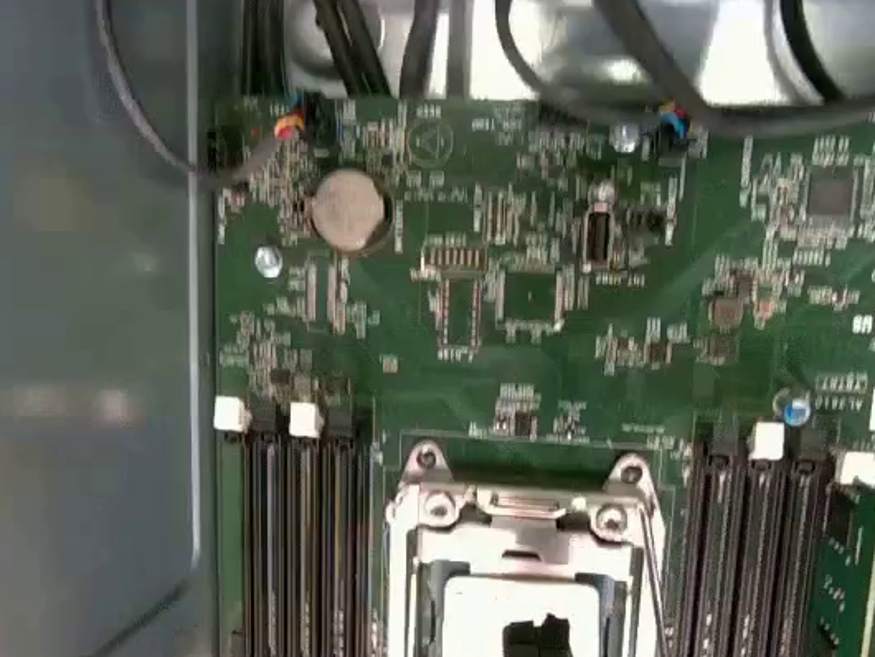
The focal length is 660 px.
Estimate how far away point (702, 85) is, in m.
0.175
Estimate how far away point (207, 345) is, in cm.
18.3
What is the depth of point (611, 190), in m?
0.157
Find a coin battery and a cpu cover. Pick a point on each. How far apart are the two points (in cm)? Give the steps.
Coin battery: at (349, 210), depth ≈ 17.0 cm
Cpu cover: at (522, 522), depth ≈ 17.5 cm
Difference in the image plane ≈ 9.4 cm
Depth difference = 17.5 - 17.0 = 0.5 cm
Total distance = √(difference in the image plane² + depth difference²) = √(9.4² + 0.5²) = 9.4 cm
